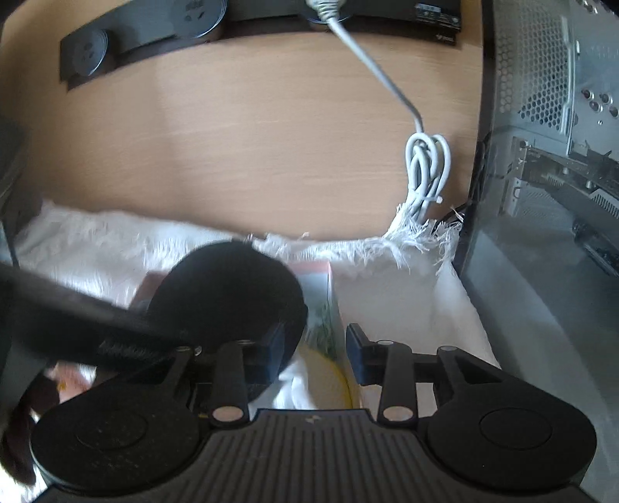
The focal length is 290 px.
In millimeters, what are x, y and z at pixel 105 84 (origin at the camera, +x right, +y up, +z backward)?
(-260, 222, -232)

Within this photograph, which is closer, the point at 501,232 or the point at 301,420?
the point at 301,420

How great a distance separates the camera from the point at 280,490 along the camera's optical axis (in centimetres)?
3.6

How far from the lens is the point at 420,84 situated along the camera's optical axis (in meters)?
0.245

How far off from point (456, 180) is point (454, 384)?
0.299m

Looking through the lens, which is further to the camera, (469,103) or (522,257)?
(469,103)

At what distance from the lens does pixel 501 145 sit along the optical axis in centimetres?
19.5

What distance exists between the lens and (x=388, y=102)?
259 mm

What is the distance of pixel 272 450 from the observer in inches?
1.80

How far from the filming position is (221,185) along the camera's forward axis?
0.315m

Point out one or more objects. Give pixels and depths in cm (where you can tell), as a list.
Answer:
- coiled white cable (427,170)
- box (320,305)
- computer case (549,163): 18.5 cm
- hat (228,290)
- wooden desk (252,147): 29.0 cm
- black power strip (147,30)

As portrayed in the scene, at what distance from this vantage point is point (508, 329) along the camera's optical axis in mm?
182

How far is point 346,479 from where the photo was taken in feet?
0.127

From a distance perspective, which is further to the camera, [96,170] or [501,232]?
[96,170]

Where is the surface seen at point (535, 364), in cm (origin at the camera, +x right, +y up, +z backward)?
(15.0, -6.9, -14.4)

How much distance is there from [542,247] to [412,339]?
0.499 feet

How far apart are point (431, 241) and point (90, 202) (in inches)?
17.82

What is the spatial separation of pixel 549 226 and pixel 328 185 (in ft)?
0.766
